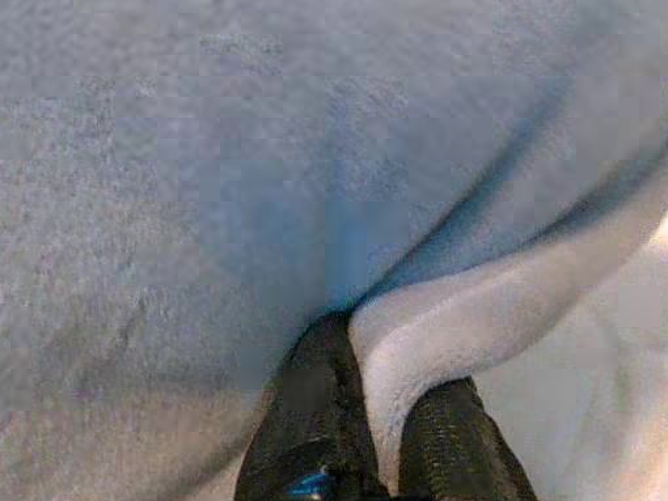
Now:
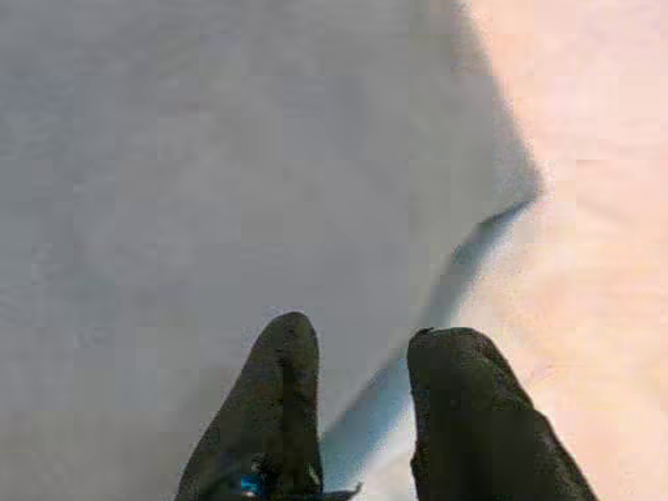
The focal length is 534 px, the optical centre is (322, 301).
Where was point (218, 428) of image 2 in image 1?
on the gripper
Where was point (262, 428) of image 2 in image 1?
on the gripper
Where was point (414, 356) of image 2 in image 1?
on the gripper
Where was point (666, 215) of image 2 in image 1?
out of view
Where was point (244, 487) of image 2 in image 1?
on the gripper
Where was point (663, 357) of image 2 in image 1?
out of view
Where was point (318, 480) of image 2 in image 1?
on the gripper
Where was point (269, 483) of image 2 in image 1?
on the gripper
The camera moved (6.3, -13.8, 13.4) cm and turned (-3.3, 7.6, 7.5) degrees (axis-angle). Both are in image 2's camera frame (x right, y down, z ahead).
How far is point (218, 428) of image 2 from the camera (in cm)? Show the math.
Match in image 1: it moves with the camera, so can't triangulate
Depth ≈ 7.2 cm
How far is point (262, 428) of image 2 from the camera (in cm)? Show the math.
Match in image 1: it moves with the camera, so can't triangulate
Depth ≈ 6.8 cm
